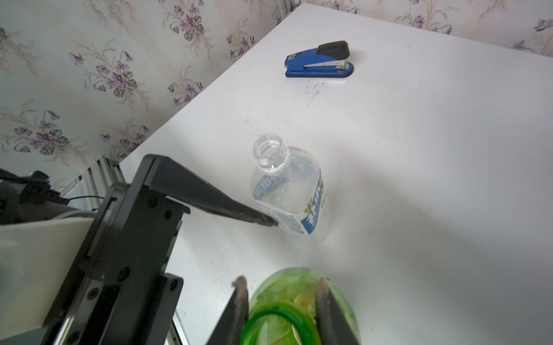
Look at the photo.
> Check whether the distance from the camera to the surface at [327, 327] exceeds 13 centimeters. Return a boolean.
False
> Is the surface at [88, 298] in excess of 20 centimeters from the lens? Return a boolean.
False
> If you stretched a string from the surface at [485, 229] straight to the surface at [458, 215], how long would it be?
About 3.0 centimeters apart.
